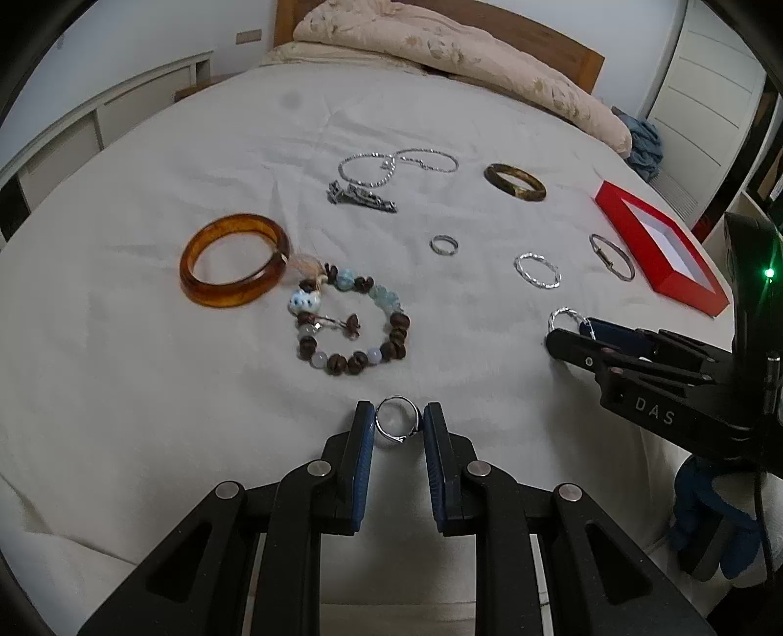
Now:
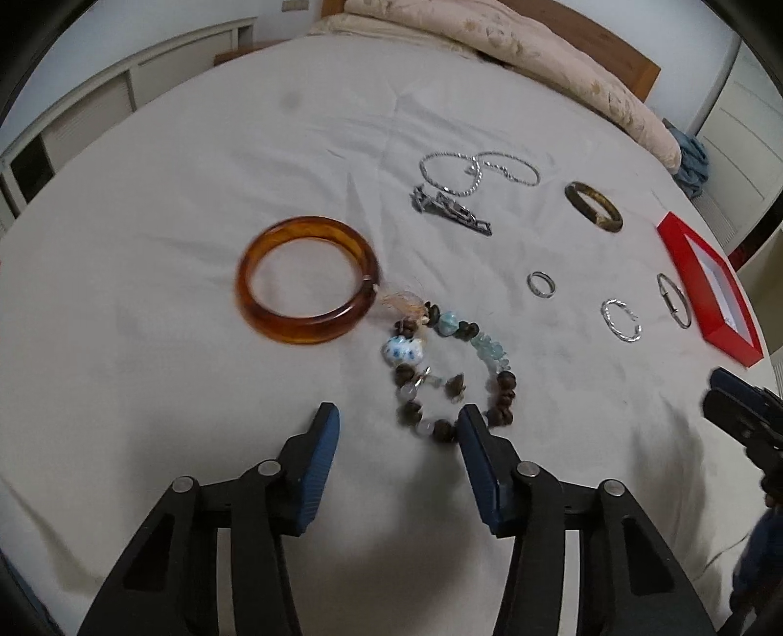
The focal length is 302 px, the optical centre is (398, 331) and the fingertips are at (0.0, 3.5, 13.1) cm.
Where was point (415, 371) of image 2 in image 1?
[312, 315]
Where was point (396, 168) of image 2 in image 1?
[318, 172]
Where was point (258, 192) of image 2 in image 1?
[199, 202]
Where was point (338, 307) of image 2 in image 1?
[252, 273]
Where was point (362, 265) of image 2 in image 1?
[276, 244]
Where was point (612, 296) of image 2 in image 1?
[528, 251]
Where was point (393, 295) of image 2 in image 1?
[296, 259]
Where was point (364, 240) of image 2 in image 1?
[278, 226]
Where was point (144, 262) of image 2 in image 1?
[109, 264]
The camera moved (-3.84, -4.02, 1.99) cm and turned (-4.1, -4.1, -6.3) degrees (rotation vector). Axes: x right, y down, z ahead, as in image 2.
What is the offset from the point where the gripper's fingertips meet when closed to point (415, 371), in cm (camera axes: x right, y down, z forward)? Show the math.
Same point in image 1: (312, 315)
Lens distortion: small
With the camera's turn undone = (312, 315) rotated by (4.1, 4.1, 6.3) degrees = (338, 286)
Parallax in y = 286 - 371 = -85 px
Pixels from centre = 286 - 331 = -45 px
Depth = (focal length * move down - pixels from centre * move ahead) / parallax = (302 * (-4.02) - (-45) * 1.99) / (-85) = (-1214.04 - (-89.55)) / (-85) = -1124.49 / (-85) = 13.2 cm
Right of the camera = (x - centre x) * depth / focal length = (415 - 398) * 13.2 / 302 = 0.7 cm
Down from the camera = (y - centre y) * depth / focal length = (371 - 331) * 13.2 / 302 = 1.7 cm
From the fingertips = (right, down, depth) - fingertips = (0.7, 1.7, 13.2) - (0.0, 3.5, 13.1) = (0.7, -1.8, 0.1) cm
Between the fingers? maybe
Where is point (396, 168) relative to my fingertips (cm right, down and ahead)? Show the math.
Same point in image 1: (318, 172)
Lens distortion: too large to triangulate
Depth ~ 21.3 cm
Right of the camera ~ -0.2 cm
Down from the camera ~ -12.9 cm
From the fingertips = (right, down, depth) - fingertips = (-0.2, -12.9, 21.3) - (0.0, 3.5, 13.1) = (-0.2, -16.4, 8.2) cm
Between the fingers? no
